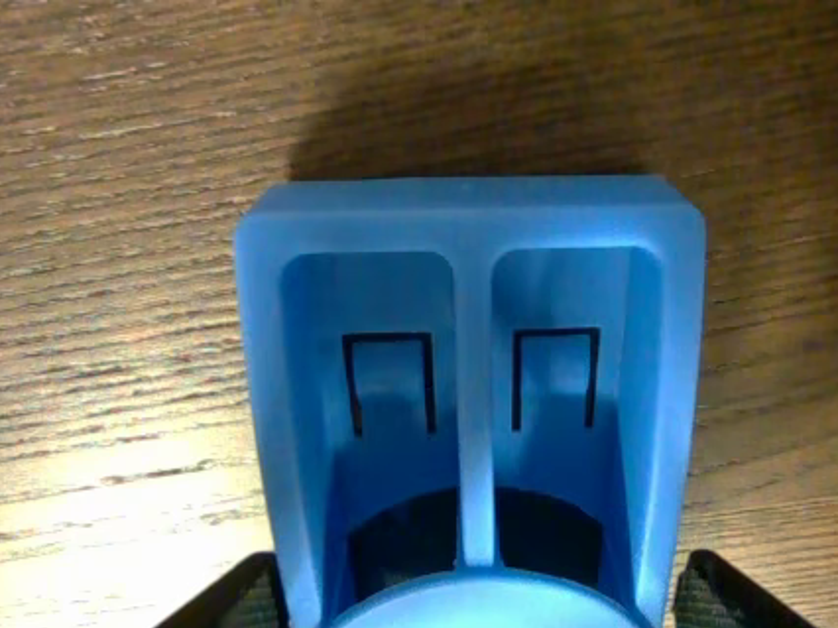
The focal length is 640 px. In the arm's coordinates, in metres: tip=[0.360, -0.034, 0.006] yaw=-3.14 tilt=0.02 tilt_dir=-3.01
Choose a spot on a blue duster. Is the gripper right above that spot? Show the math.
Blue duster: pixel (473, 394)
Going straight down, the gripper lands at: (484, 582)
Offset right in the picture ≈ -0.002 m
Offset up in the picture ≈ 0.036 m
Picture right, in the arm's axes = (cos(yaw), sin(yaw)) = (cos(-3.14), sin(-3.14)) = (-1.000, -0.002)
Picture up, in the arm's axes = (-sin(yaw), cos(yaw)) = (0.002, -1.000)
Move = offset right · picture right + offset up · picture up = -0.002 · (-1.000, -0.002) + 0.036 · (0.002, -1.000) = (0.002, -0.036) m
Target = tip + move = (0.360, -0.034) + (0.002, -0.036) = (0.362, -0.070) m
Length of the move = √(0.002² + (-0.036)²) = 0.036 m
Lined up (within 0.02 m)? 0.036 ≥ 0.02, so no
